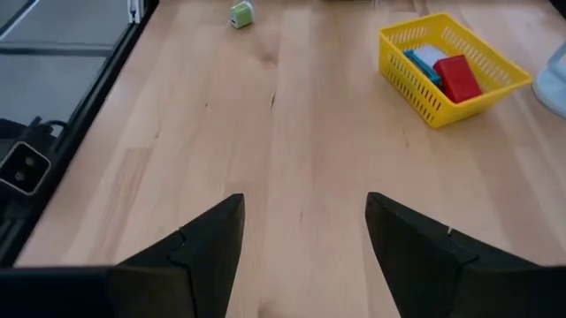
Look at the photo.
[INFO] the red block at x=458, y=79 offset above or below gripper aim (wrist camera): 0.024 meters up.
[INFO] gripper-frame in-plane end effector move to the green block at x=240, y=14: 0.078 meters left, 0.111 meters up.
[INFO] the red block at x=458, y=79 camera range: 0.350 meters.
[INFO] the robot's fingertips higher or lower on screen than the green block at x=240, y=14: Lower.
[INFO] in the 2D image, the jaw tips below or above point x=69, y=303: Above.
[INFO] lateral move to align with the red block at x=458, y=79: 0.205 meters right.
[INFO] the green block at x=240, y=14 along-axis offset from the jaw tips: 0.419 meters.
